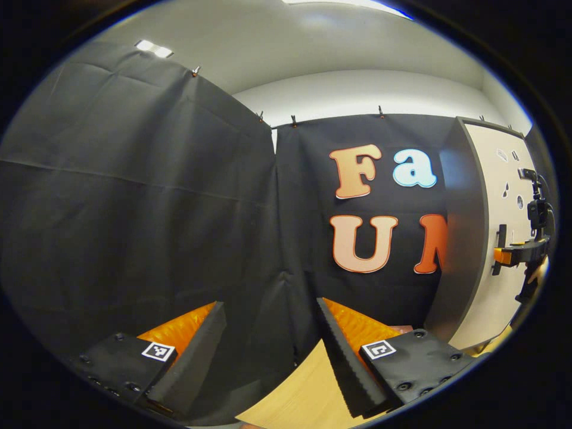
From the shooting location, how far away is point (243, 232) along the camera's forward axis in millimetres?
776

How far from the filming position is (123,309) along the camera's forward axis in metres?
0.28

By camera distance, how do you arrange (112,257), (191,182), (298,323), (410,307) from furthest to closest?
1. (298,323)
2. (410,307)
3. (191,182)
4. (112,257)

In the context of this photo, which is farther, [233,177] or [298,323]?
[298,323]

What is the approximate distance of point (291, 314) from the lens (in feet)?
3.15

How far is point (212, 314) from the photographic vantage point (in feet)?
0.37

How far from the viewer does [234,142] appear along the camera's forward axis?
2.481 feet

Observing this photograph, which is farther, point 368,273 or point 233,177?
point 368,273

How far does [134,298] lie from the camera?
0.32 m

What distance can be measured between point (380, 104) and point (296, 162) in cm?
71.9

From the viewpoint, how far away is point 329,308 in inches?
4.90

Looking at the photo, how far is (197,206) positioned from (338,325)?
0.58 meters

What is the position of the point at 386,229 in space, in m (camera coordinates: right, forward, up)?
(0.481, 0.820, -0.076)

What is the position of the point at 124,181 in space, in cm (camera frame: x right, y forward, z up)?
(-38.8, 33.2, 9.5)

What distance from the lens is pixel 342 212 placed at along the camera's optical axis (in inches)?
37.28

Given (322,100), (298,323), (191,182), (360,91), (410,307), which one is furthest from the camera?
(322,100)

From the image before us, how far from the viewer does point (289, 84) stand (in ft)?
4.69

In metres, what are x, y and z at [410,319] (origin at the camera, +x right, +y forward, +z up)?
(0.644, 0.666, -0.588)

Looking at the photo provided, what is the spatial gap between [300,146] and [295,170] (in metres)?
0.19

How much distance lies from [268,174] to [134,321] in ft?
3.13

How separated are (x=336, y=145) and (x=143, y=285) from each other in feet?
3.70

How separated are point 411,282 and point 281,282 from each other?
665 mm

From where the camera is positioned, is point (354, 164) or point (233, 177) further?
point (354, 164)
